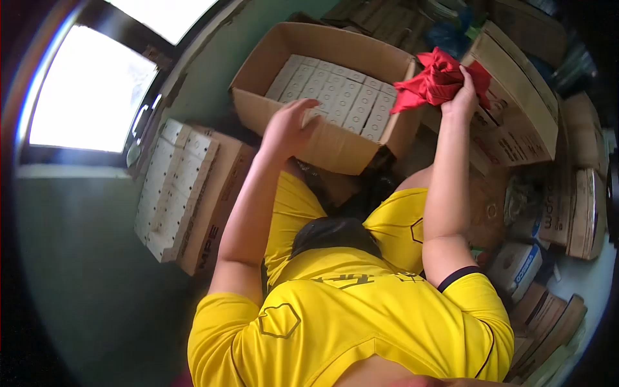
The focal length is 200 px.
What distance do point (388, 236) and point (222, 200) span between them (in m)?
0.455

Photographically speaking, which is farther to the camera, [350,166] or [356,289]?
[350,166]

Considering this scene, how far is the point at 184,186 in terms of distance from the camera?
507mm

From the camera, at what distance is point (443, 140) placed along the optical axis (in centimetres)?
31.6

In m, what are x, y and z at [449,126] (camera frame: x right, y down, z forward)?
(0.249, -0.140, 0.305)

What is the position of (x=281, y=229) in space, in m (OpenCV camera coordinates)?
(-0.100, 0.079, 0.497)

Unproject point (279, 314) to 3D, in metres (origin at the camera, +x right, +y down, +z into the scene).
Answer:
(-0.050, 0.141, 0.208)

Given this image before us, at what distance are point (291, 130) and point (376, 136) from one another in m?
0.363

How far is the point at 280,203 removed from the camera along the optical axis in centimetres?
50.7

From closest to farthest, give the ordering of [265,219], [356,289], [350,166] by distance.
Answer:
[356,289], [265,219], [350,166]

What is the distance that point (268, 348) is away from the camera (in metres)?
0.160

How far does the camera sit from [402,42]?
67.7 cm

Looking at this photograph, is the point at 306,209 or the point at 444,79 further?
the point at 306,209

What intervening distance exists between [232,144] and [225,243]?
29.2cm

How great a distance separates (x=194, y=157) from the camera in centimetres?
49.1

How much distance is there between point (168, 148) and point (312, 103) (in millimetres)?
453

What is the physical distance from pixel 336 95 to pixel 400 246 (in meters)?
0.534

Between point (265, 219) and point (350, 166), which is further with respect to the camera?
point (350, 166)

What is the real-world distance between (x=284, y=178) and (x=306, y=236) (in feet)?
0.549

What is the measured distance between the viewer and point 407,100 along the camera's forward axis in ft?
1.353

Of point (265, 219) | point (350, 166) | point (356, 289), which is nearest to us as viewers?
point (356, 289)

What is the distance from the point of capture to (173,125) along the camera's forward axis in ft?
1.454

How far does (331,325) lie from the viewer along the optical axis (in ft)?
0.647
